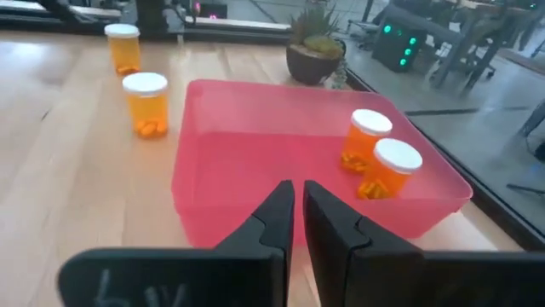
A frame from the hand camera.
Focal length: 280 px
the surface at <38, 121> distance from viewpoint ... 31.1 centimeters.
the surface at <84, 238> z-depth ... 21.3 centimeters.
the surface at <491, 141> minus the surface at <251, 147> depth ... 199.3 centimeters.
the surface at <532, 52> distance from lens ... 388.4 centimeters.
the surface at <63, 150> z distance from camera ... 28.4 centimeters.
